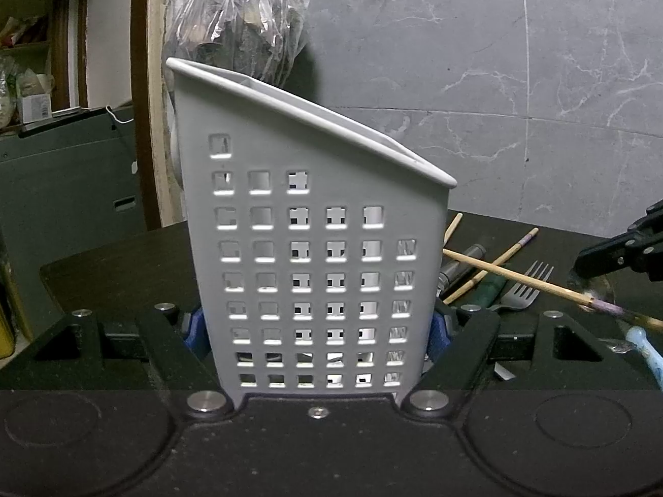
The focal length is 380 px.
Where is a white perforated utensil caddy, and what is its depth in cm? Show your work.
Location: (315, 219)
Endpoints: (190, 232), (444, 225)
Size in pixels = √((444 − 190)² + (232 − 225)²) = 254 px
Real size ≈ 6.6 cm
Distance from the camera = focal length × real size / size in pixels = 380 × 6.6 / 254 = 9.9 cm
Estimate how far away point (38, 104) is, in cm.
135.7
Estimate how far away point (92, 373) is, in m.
0.061
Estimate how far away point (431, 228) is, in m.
0.097
